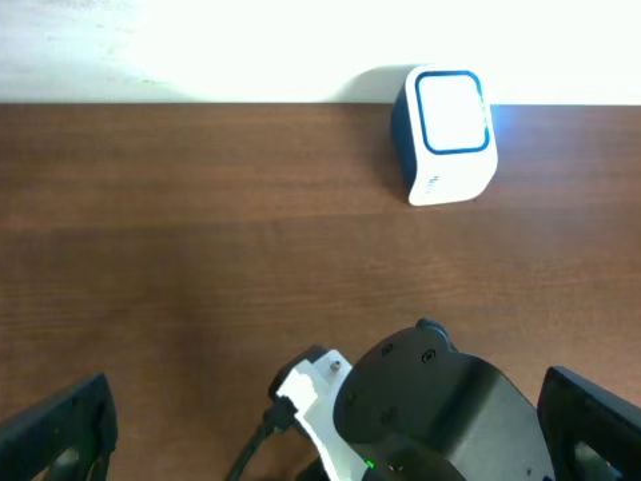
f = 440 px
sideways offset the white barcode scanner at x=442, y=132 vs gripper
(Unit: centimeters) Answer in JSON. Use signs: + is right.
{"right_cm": 11.3}

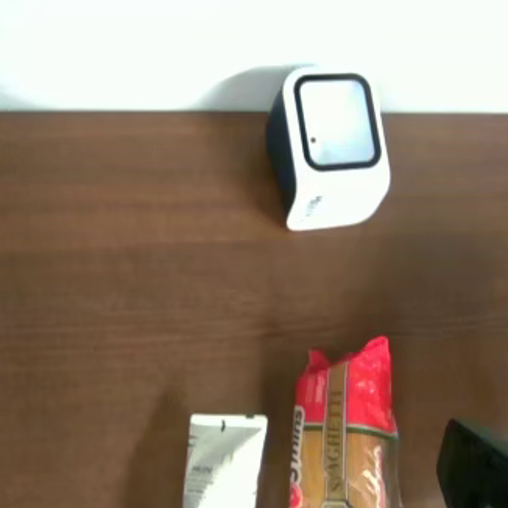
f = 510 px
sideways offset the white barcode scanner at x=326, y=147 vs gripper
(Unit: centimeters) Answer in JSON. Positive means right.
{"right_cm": 11.3}

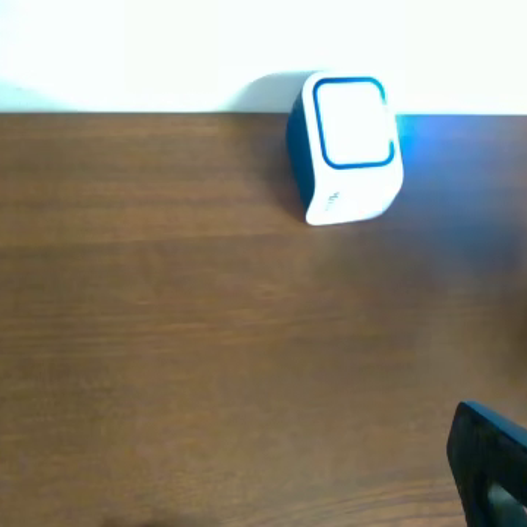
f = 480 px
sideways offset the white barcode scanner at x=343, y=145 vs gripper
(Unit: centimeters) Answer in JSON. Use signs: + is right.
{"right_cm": 11.3}

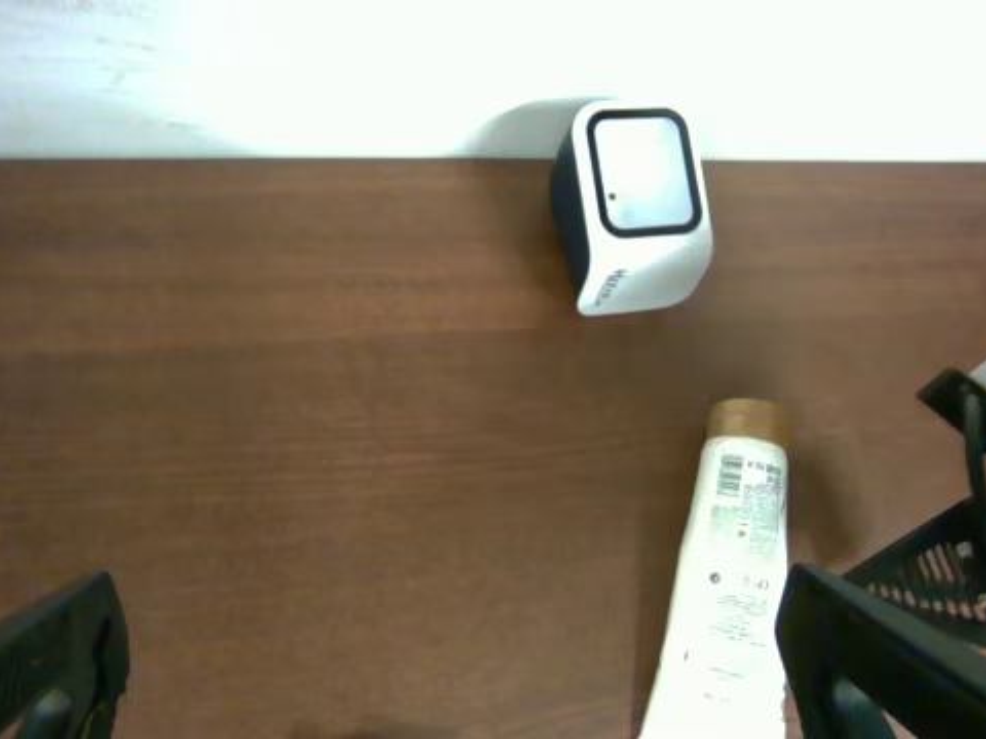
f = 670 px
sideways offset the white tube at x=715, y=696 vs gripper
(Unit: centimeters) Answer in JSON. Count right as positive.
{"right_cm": 13.9}

